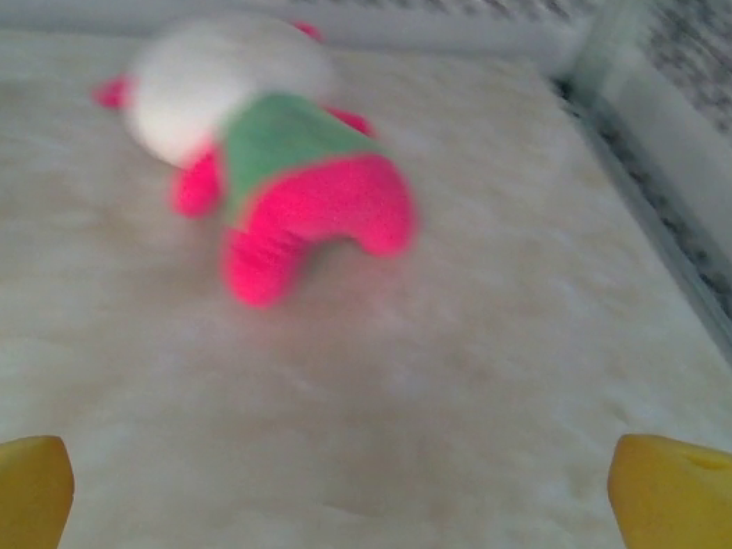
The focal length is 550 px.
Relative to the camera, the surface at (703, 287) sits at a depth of 0.36 m.
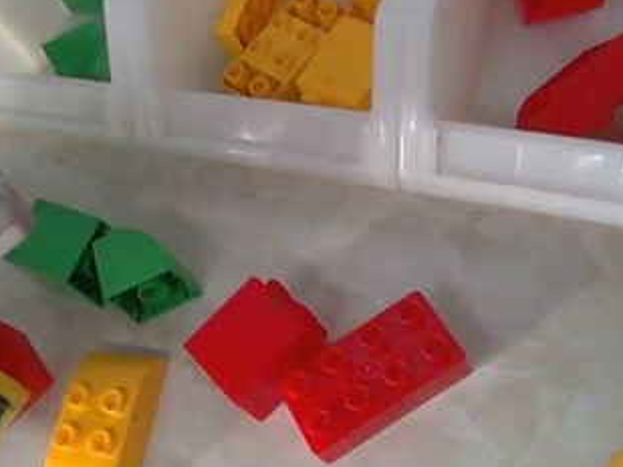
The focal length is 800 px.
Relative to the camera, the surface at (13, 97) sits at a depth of 0.37 m.
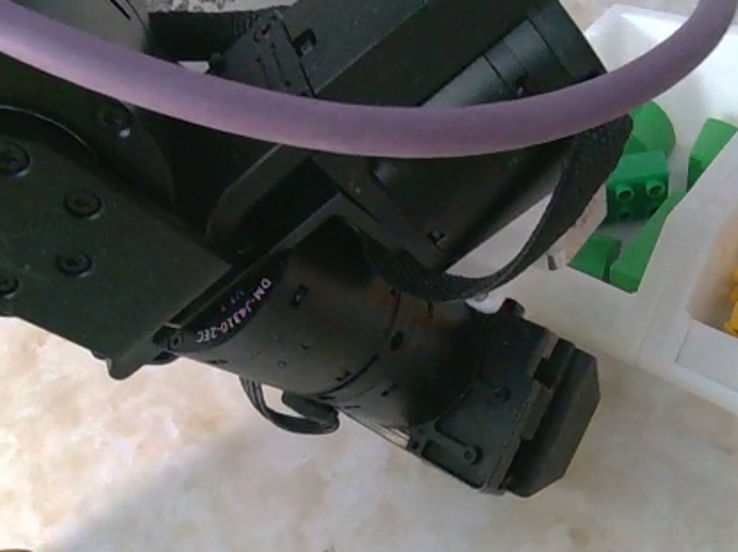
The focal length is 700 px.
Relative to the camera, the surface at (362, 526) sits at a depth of 0.32 m.
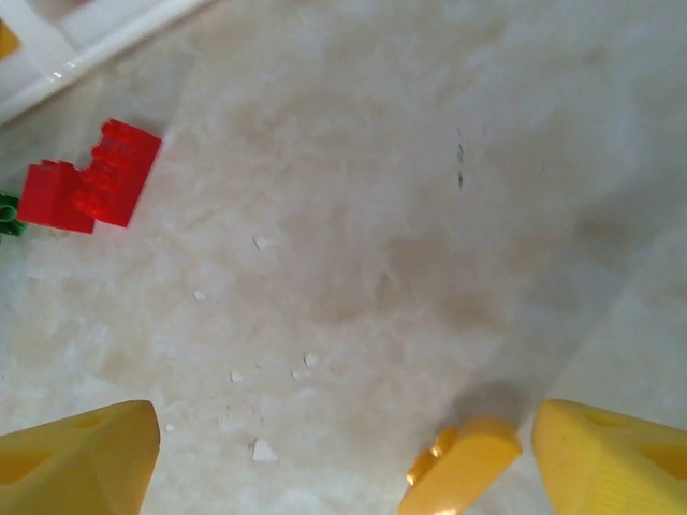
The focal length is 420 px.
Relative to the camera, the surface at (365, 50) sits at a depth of 0.24 m.
